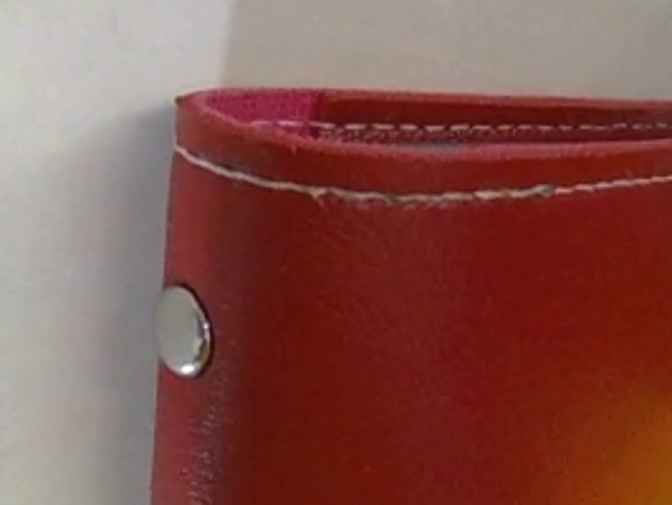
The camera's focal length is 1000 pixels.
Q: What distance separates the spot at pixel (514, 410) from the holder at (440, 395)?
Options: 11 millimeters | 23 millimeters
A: 11 millimeters
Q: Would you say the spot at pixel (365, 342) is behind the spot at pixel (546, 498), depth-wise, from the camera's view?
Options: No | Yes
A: No
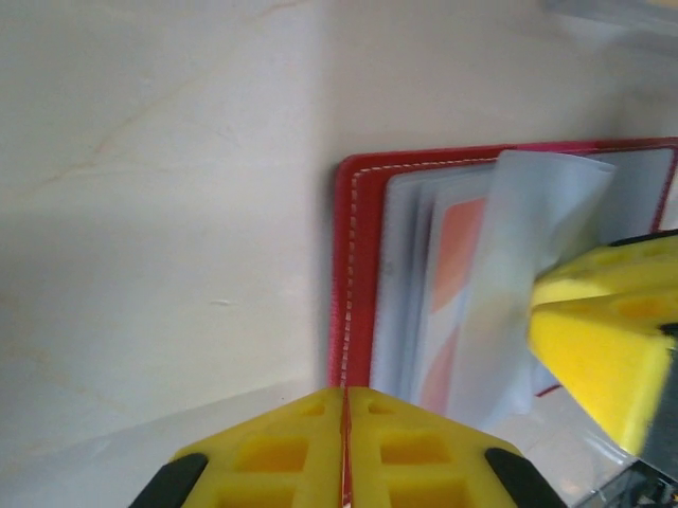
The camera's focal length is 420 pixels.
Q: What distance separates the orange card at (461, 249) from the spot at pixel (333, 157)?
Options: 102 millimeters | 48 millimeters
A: 48 millimeters
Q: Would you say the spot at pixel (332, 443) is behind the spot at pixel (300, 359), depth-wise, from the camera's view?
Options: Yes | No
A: No
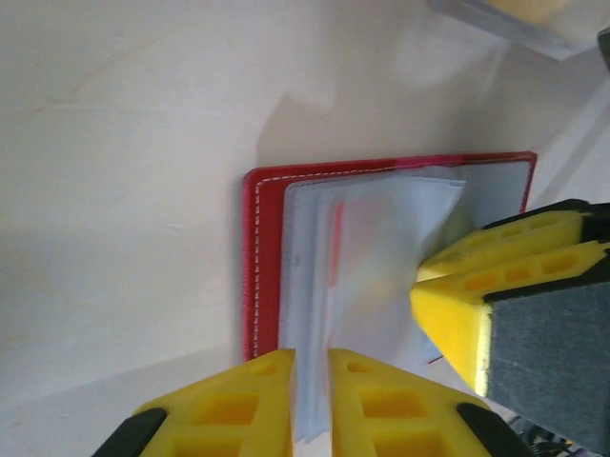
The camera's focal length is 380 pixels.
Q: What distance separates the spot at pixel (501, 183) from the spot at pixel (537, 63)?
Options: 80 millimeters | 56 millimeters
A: 56 millimeters
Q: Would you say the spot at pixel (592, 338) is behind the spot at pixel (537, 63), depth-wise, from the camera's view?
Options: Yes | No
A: No
